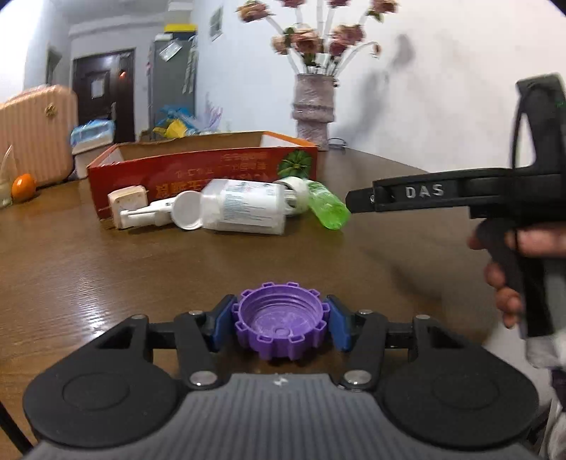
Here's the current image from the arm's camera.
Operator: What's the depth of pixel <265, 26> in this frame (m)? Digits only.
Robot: 1.207
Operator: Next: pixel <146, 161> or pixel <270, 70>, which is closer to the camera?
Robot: pixel <146, 161>
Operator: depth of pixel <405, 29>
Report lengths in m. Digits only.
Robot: 0.553
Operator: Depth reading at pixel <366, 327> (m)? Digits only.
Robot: 0.091
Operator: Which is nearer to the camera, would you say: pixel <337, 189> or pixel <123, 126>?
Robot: pixel <337, 189>
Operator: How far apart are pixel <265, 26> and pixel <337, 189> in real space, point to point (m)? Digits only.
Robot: 1.423
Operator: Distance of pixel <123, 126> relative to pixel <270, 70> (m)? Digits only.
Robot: 3.753
